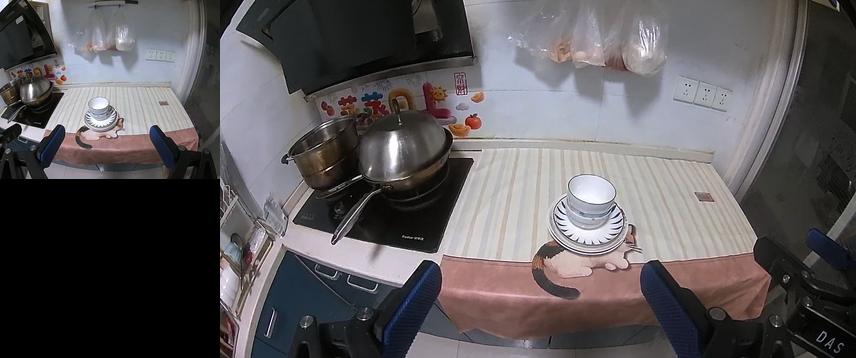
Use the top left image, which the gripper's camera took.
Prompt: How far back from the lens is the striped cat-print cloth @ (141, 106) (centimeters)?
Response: 71.0 cm

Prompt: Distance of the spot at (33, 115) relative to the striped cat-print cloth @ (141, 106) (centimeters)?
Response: 85.8 cm

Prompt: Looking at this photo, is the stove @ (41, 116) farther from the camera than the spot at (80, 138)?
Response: yep

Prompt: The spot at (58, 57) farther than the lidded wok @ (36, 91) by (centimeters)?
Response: 17.7 cm

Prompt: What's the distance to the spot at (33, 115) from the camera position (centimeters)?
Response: 65.2 cm

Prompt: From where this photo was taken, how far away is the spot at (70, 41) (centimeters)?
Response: 65.5 cm

